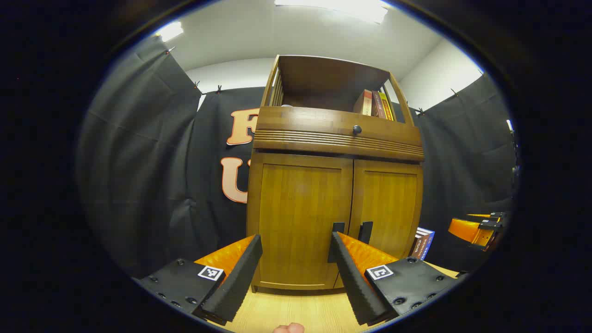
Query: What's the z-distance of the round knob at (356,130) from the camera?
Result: 379mm
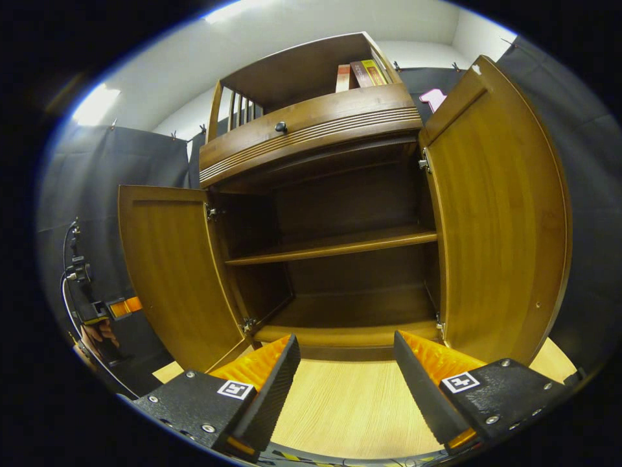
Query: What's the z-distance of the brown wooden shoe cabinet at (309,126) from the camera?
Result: 398mm
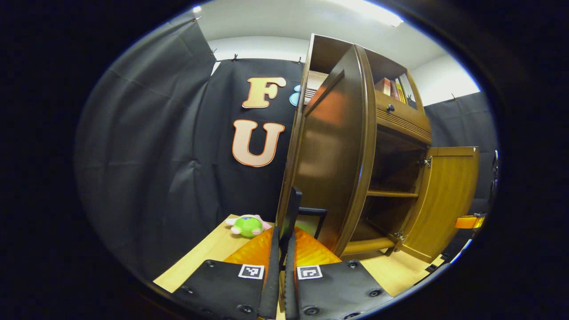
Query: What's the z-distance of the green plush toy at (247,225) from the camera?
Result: 545mm
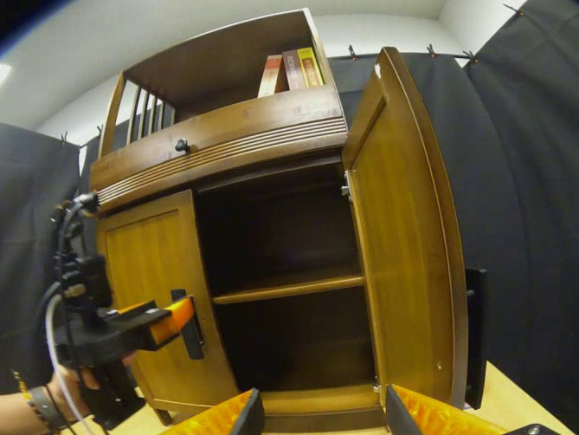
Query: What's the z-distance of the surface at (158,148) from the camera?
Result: 510mm
